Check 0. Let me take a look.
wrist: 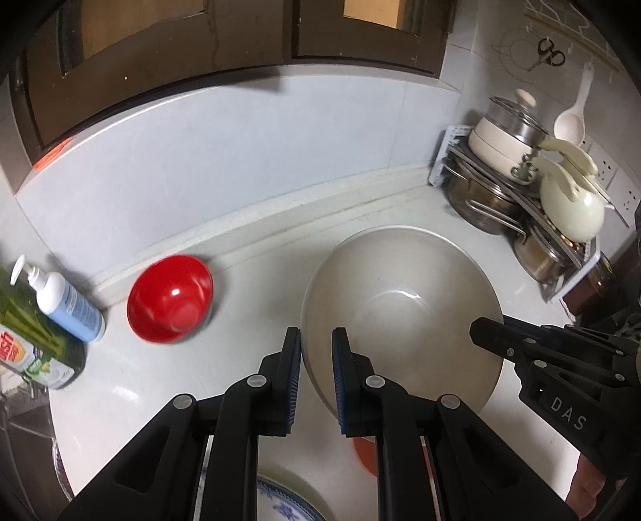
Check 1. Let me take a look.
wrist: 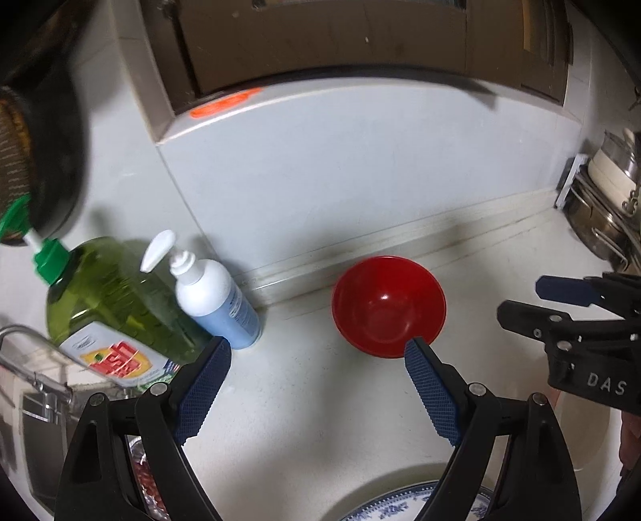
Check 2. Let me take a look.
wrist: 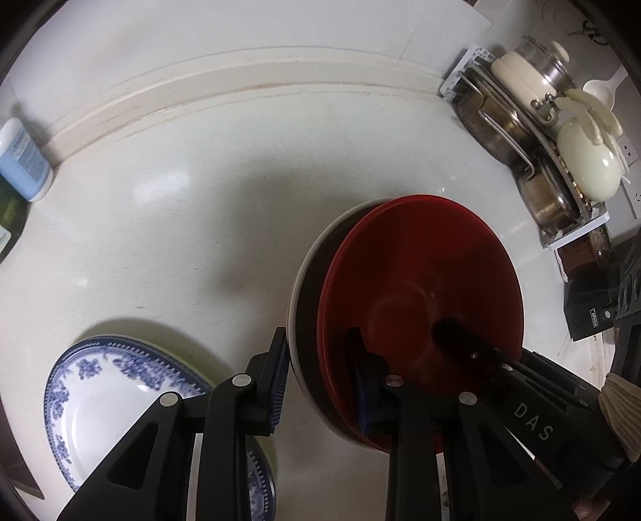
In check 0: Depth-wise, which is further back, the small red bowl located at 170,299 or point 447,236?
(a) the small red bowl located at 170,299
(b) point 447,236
(b) point 447,236
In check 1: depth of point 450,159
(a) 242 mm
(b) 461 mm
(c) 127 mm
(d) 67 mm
(a) 242 mm
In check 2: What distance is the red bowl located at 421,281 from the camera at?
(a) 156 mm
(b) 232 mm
(a) 156 mm
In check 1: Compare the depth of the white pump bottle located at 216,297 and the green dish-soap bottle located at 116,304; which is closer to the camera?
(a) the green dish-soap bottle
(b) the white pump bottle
(a) the green dish-soap bottle
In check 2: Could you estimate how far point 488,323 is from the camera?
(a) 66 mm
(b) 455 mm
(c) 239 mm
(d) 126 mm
(d) 126 mm
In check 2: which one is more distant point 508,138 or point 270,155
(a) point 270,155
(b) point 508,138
(b) point 508,138
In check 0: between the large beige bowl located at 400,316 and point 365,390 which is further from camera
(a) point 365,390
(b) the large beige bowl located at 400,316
(b) the large beige bowl located at 400,316
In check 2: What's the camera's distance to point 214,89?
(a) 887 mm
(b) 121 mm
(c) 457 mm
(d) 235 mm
(d) 235 mm
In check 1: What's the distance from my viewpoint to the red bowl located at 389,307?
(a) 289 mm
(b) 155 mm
(a) 289 mm
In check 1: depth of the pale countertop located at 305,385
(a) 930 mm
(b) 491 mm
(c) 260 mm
(c) 260 mm
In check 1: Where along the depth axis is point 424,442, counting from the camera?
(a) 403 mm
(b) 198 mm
(b) 198 mm
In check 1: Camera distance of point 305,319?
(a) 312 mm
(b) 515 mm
(a) 312 mm
